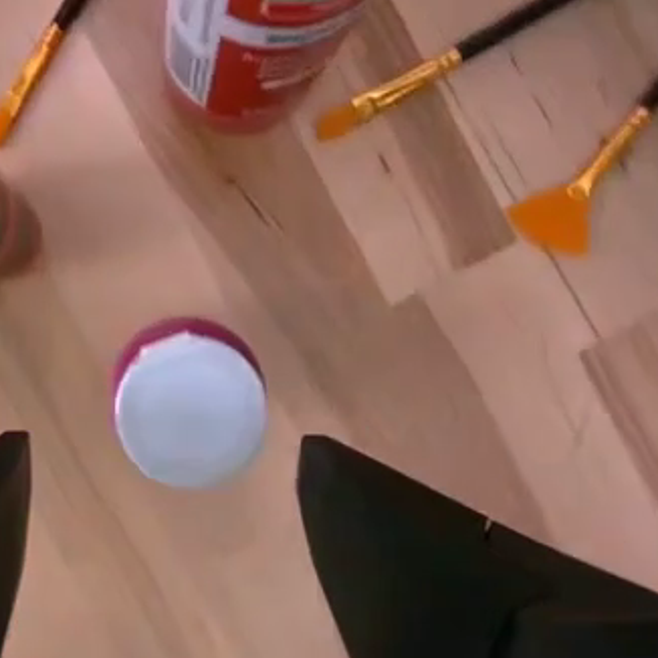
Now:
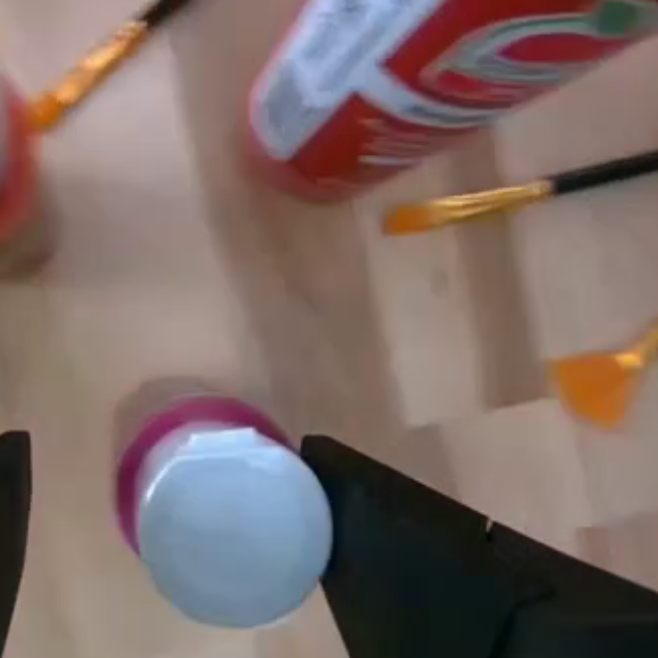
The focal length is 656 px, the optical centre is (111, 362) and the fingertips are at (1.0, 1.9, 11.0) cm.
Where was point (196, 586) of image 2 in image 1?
[162, 457]
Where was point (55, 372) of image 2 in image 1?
[70, 340]
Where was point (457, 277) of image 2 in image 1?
[400, 160]
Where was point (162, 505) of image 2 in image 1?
[129, 407]
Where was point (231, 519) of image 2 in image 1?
[180, 403]
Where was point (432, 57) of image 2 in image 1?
out of view
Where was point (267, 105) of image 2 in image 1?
[172, 65]
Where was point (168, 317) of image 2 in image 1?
[152, 267]
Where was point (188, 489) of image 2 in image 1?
[145, 389]
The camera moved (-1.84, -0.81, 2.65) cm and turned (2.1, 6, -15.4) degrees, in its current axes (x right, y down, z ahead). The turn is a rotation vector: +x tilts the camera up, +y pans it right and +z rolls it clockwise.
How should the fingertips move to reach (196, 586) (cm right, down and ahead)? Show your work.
In image 1: (162, 457)
Lens distortion: small
With the camera's turn undone = (162, 457) rotated by (-2.1, -6, 15.4) degrees = (64, 482)
Disparity in x = 64 - 196 = -132 px
Pixels from centre = 64 - 111 = -47 px
Depth = (focal length · move right - pixels from centre · move ahead) / disparity = (656 · (-1.84) - (-47) · 2.65) / (-132) = (-1207.04 - (-124.55)) / (-132) = -1082.49 / (-132) = 8.2 cm
Right of the camera = (x - centre x) · depth / focal length = (196 - 111) · 8.2 / 656 = 1.1 cm
Down from the camera = (y - centre y) · depth / focal length = (586 - 362) · 8.2 / 656 = 2.8 cm
From the fingertips = (right, down, depth) - fingertips = (1.1, 2.8, 8.2) - (1.0, 1.9, 11.0) = (0.1, 0.9, -2.8) cm
Between the fingers? maybe
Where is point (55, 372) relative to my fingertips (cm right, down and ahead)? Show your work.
In image 1: (70, 340)
Lens distortion: small
With the camera's turn undone = (70, 340) rotated by (-2.1, -6, 15.4) degrees = (5, 344)
Disparity in x = 5 - 55 = -50 px
Pixels from centre = 5 - 111 = -106 px
Depth = (focal length · move right - pixels from centre · move ahead) / disparity = (656 · (-1.84) - (-106) · 2.65) / (-50) = (-1207.04 - (-280.9)) / (-50) = -926.14 / (-50) = 18.5 cm
Right of the camera = (x - centre x) · depth / focal length = (55 - 111) · 18.5 / 656 = -1.6 cm
Down from the camera = (y - centre y) · depth / focal length = (372 - 362) · 18.5 / 656 = 0.3 cm
From the fingertips = (right, down, depth) - fingertips = (-1.6, 0.3, 18.5) - (1.0, 1.9, 11.0) = (-2.6, -1.6, 7.5) cm
Between the fingers? no
